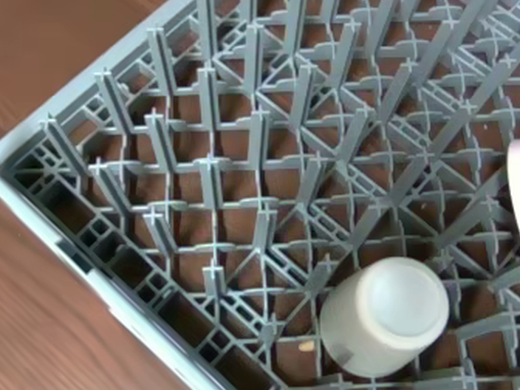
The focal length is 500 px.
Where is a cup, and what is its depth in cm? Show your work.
Pixel: (384, 311)
Edges: (353, 276), (414, 356)
Size in the image = sqrt((414 - 353)**2 + (356 - 276)**2) = 101 px
Physical size ~ 6.0 cm
Distance from the camera = focal length * physical size / size in the image = 500 * 6.0 / 101 = 29.7 cm
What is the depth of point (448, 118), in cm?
45.1
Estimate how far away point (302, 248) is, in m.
0.41
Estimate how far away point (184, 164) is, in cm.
43.5
